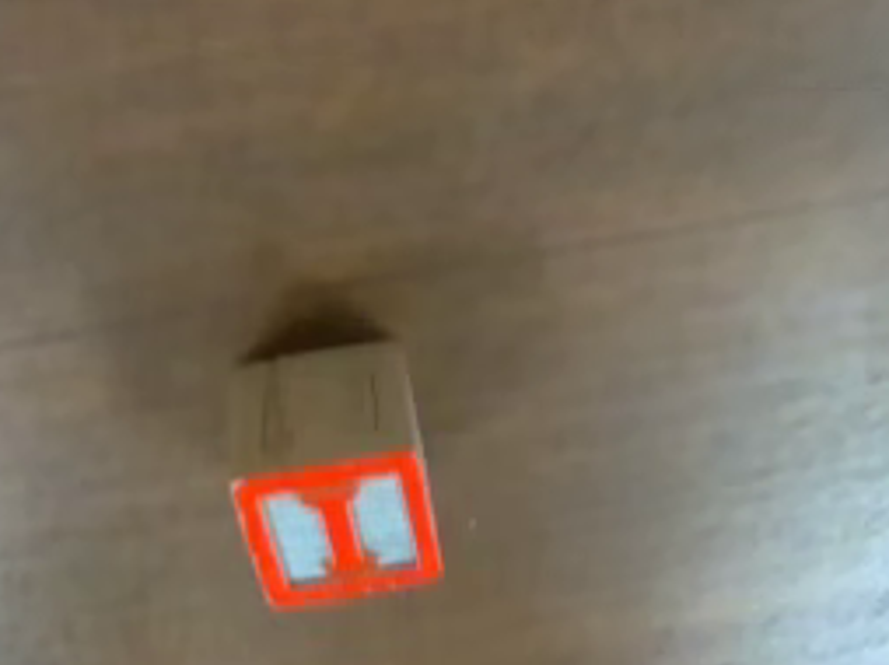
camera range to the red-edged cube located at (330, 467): 0.177 m
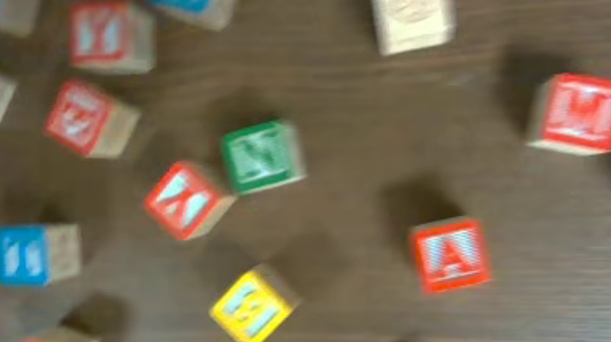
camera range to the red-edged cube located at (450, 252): 0.246 m
